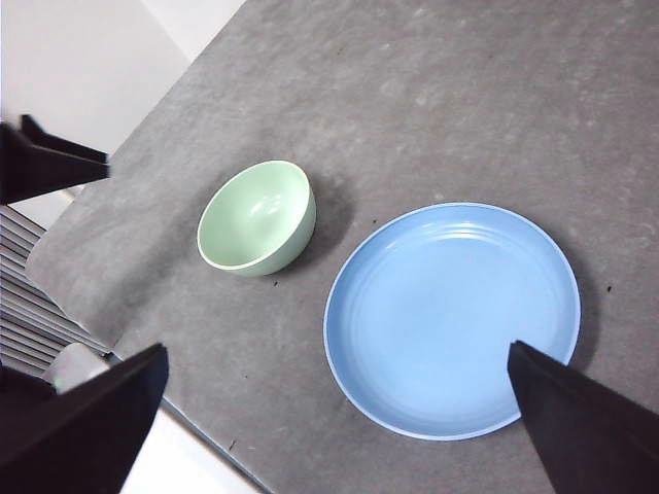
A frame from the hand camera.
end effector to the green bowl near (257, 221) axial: 0.412 m
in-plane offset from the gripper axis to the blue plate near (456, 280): 0.099 m to the right, 0.096 m down
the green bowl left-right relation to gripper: Left
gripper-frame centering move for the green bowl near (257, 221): 0.093 m to the left, 0.098 m down
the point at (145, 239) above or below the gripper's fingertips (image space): Above
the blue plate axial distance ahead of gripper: 0.249 m
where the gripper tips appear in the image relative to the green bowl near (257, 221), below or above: Below
